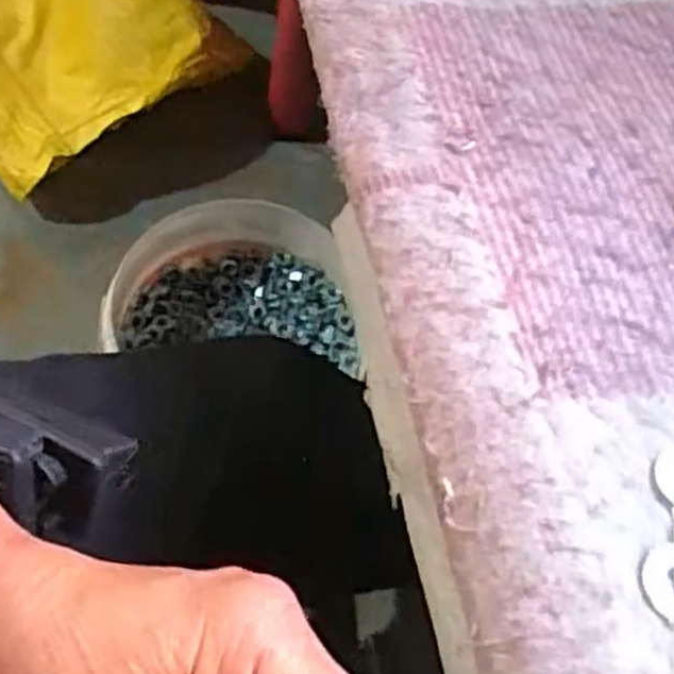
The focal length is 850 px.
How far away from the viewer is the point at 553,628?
26.4cm

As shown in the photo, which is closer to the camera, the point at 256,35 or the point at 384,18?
the point at 384,18

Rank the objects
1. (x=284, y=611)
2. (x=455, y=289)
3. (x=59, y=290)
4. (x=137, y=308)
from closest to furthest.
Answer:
(x=284, y=611) → (x=455, y=289) → (x=137, y=308) → (x=59, y=290)

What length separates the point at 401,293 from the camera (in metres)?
0.315

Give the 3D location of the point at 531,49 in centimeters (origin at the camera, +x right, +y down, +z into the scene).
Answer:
(9.0, -13.4, 38.7)

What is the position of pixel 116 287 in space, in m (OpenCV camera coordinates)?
(-0.175, -0.040, 0.668)

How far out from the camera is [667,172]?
0.362 meters

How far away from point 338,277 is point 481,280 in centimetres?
41.9

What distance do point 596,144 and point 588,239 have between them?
0.054 meters

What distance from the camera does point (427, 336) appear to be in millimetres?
306

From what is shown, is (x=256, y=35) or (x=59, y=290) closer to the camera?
(x=59, y=290)

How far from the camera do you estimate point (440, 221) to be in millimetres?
324

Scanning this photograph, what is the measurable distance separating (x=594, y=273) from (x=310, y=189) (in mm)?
624

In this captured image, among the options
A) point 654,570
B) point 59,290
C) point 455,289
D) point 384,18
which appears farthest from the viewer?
point 59,290

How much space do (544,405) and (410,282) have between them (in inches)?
2.52

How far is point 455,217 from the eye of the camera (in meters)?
0.325

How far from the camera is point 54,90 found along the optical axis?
877mm

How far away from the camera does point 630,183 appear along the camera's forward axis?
0.355 meters

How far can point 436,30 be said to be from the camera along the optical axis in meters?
0.379

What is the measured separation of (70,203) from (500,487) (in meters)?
0.722

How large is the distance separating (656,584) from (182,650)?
0.154 meters

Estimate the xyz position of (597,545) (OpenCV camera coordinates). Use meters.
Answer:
(0.080, 0.063, 0.278)
